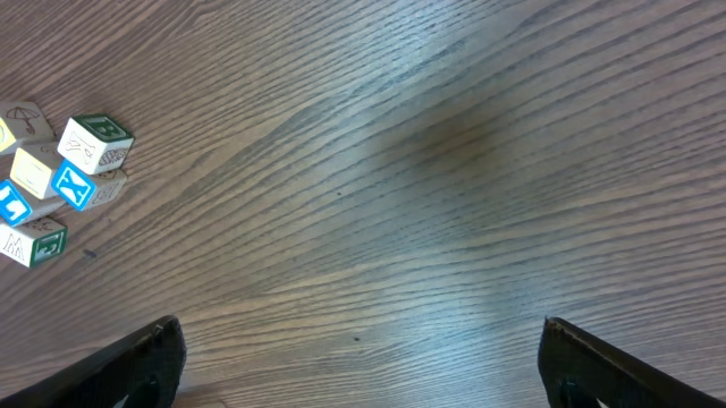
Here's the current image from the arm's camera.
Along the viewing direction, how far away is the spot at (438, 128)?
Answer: 0.234 m
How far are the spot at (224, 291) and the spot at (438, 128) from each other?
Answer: 0.217 m
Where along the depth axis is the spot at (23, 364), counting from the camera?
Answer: 0.390 m
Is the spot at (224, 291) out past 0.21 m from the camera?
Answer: yes
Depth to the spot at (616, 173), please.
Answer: 0.222 m
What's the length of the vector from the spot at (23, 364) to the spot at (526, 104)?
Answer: 0.542 m
